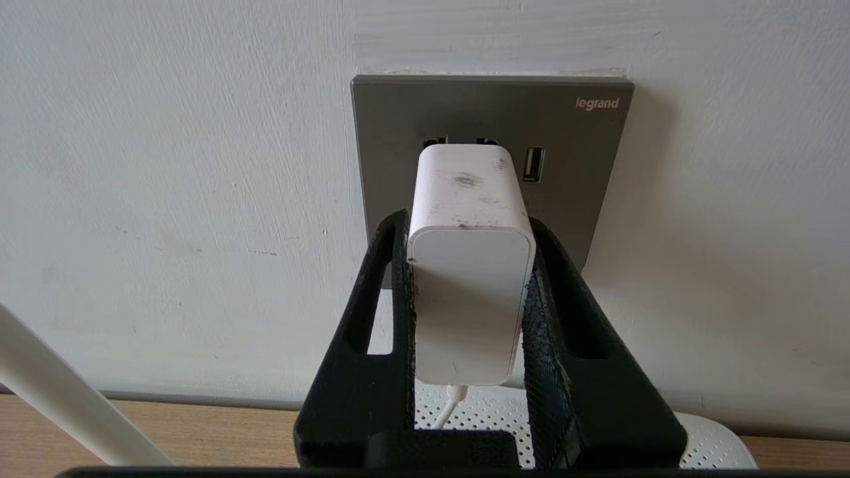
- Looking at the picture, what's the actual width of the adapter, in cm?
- Probably around 2.9 cm.
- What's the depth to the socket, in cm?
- Somewhere near 14.1 cm.
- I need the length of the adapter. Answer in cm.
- It's about 7.2 cm long.
